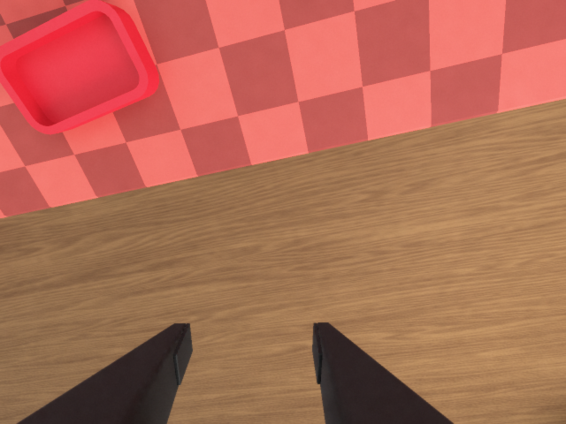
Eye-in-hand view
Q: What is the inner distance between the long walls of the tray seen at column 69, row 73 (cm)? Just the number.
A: 4
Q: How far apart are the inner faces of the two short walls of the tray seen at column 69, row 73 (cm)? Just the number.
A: 8
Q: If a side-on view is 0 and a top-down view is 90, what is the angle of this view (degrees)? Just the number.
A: 65
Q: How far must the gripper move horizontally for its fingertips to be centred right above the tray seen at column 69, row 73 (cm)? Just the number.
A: 16
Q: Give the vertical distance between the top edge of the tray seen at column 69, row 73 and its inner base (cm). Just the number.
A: 1
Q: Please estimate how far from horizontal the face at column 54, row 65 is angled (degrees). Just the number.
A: 0
